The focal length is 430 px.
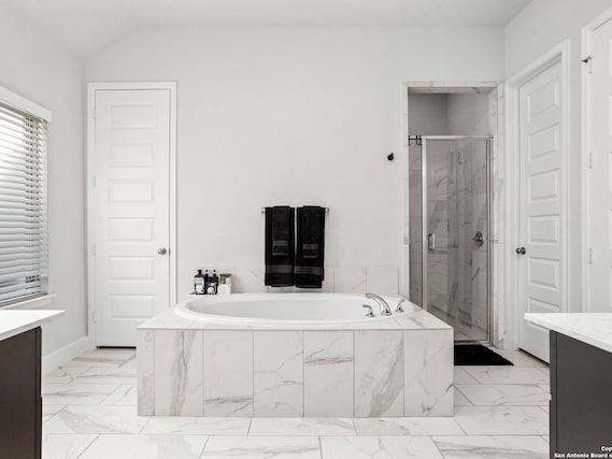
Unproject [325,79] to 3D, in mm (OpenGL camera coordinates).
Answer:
(153, 1194, -3396)

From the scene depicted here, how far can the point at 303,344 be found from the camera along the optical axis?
221 centimetres

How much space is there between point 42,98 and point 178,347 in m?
1.99

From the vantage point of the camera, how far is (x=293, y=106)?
11.1 feet

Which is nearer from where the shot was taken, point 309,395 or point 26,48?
point 309,395

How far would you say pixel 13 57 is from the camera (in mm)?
2584

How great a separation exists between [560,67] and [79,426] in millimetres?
3485

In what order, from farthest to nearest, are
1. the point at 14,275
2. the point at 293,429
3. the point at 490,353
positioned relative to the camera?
the point at 490,353 → the point at 14,275 → the point at 293,429

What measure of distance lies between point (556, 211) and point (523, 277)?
2.13 ft

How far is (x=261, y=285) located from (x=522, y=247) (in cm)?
203

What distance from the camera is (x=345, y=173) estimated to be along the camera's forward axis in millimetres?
3413

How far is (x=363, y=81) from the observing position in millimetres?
3401

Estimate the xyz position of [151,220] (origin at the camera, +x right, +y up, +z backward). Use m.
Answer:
(-1.24, 0.07, -3.41)

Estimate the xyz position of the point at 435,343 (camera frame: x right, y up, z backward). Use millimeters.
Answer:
(669, -591, -2227)

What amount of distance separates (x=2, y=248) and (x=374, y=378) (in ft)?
7.40

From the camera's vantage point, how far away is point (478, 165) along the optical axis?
3.54 metres

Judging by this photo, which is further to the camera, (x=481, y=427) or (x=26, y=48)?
(x=26, y=48)

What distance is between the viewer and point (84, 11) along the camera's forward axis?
2901mm

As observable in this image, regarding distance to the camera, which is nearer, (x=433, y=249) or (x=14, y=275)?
(x=14, y=275)

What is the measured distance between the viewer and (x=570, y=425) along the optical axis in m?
1.11

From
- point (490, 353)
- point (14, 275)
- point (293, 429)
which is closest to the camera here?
point (293, 429)

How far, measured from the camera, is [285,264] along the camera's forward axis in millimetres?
3311

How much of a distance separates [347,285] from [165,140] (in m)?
1.86
